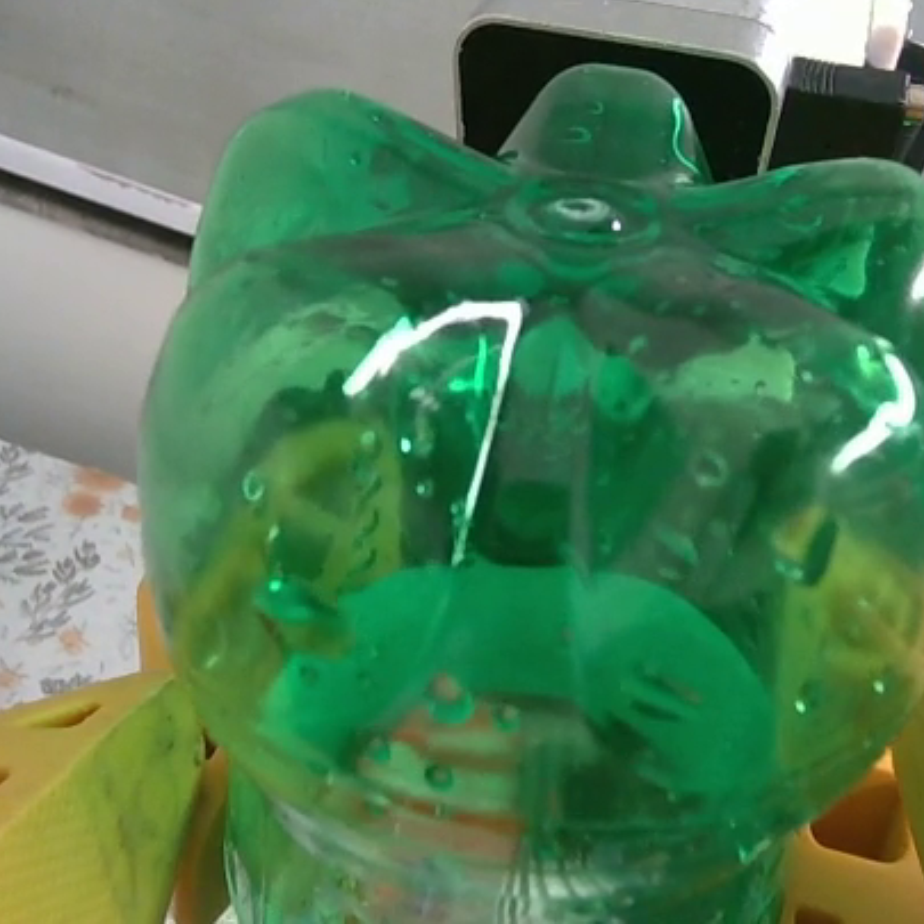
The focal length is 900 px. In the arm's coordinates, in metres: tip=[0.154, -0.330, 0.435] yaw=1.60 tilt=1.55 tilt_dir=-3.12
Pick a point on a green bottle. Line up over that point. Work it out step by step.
Green bottle: at (555, 450)
Where the gripper would land: (546, 711)
Gap right in the image ≈ -0.012 m
Gap up in the image ≈ -0.011 m (as if seen from straight overhead; perspective puts the point's pixel above the landing spot)
Image right, in the arm's axes = (cos(yaw), sin(yaw)) = (cos(1.60), sin(1.60)) = (-0.029, 1.000)
Image up, in the arm's axes = (-sin(yaw), cos(yaw)) = (-1.000, -0.029)
Move = gap right · image right + gap up · image up = -0.012 · (-0.029, 1.000) + (-0.011) · (-1.000, -0.029) = (0.011, -0.012) m
Target = tip + move = (0.154, -0.330) + (0.011, -0.012) = (0.165, -0.342) m
Distance to move = √(0.011² + (-0.012)²) = 0.016 m
Lined up before moving (within 0.02 m)? 0.016 < 0.02, so yes
